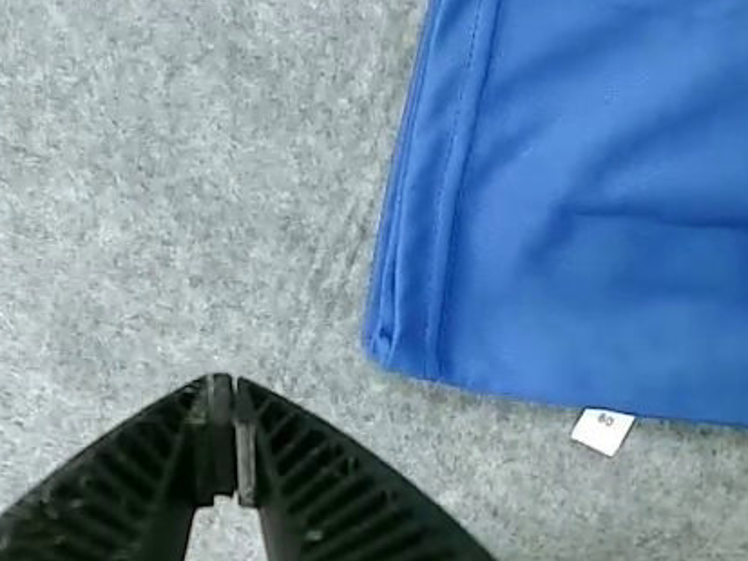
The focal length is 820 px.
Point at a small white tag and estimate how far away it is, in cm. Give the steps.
Position in the image: (600, 427)
Edges: (580, 417), (624, 438)
Size in the image = √((624 - 580)² + (438 - 417)²) = 49 px
Real size ≈ 1.4 cm
Distance from the camera = focal length × real size / size in the image = 820 × 1.4 / 49 = 23.4 cm
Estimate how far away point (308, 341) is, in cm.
26.4
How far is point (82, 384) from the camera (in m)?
0.276
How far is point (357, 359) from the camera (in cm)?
26.2
